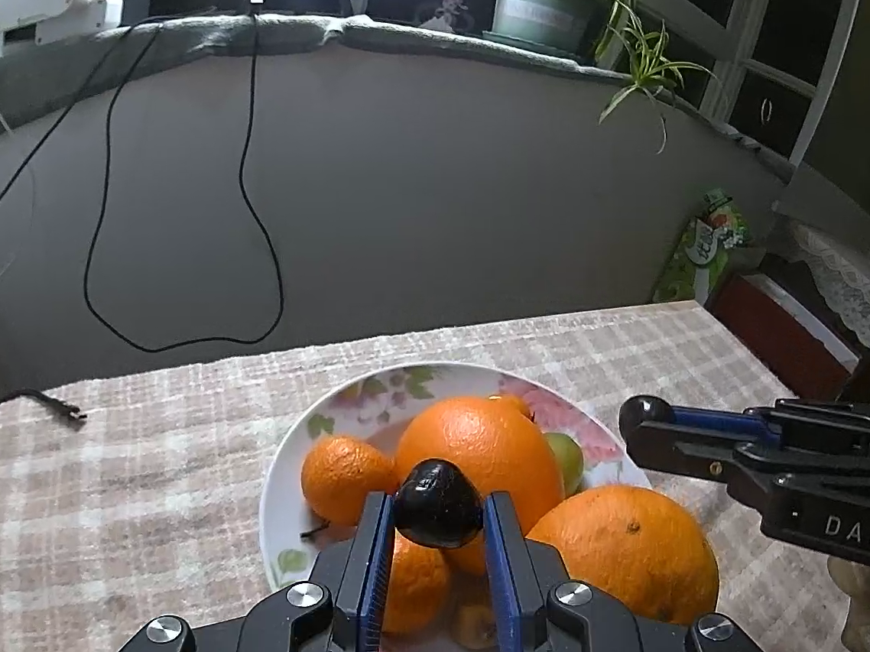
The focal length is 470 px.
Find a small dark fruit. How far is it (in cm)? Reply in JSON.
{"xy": [437, 511], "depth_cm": 11.7}
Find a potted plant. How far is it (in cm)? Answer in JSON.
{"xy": [544, 7], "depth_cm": 45.6}
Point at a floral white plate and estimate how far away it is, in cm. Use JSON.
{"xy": [296, 442], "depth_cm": 19.4}
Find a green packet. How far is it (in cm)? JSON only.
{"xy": [709, 251], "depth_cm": 77.6}
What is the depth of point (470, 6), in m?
0.923
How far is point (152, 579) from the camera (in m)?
0.162
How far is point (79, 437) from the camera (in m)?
0.198
